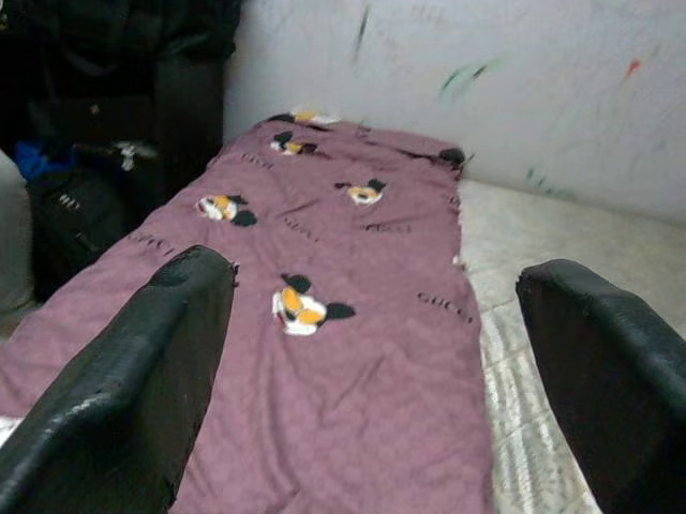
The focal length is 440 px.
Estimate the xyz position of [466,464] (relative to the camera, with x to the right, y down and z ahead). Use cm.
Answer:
(13.8, 23.0, 47.8)

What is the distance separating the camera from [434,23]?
1.188m

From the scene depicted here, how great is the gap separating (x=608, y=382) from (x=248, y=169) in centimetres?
105.0

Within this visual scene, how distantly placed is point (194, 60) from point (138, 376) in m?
1.117

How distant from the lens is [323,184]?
1.054 metres

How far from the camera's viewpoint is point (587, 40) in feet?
3.760

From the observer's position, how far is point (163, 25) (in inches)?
37.05

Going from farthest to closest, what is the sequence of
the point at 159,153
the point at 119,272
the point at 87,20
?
the point at 159,153, the point at 87,20, the point at 119,272

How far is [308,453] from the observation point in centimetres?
47.4

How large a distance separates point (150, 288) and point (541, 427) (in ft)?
2.061

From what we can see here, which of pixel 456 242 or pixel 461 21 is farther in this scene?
pixel 461 21

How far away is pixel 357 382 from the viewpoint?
56.9 centimetres

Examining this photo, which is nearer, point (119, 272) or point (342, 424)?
point (342, 424)

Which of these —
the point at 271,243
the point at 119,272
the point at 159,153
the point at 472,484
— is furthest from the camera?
the point at 159,153

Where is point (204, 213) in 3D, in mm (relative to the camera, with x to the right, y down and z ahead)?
(-269, -78, 870)

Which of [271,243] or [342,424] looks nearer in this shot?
[342,424]

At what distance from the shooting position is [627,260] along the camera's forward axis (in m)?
1.047

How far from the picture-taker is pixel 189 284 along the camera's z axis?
79mm

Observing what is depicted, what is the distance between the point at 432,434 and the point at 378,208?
0.579m

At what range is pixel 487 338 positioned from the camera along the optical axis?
0.716 meters

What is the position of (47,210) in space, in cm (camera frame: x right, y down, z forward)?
(-70.8, -10.4, 106.7)

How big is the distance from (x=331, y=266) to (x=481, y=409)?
1.141 feet

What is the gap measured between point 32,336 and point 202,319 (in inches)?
24.30
